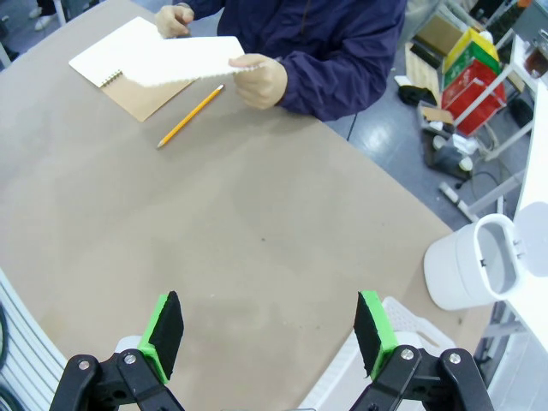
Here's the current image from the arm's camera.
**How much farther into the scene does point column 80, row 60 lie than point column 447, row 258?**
approximately 3.8 in

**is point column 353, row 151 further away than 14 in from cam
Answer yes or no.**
yes

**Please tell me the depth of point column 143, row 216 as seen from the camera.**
approximately 17.7 in

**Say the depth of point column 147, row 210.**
approximately 17.9 in

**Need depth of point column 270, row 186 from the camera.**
approximately 19.9 in

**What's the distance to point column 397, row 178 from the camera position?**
approximately 64.9 in

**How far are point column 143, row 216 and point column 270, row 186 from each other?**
approximately 8.1 in

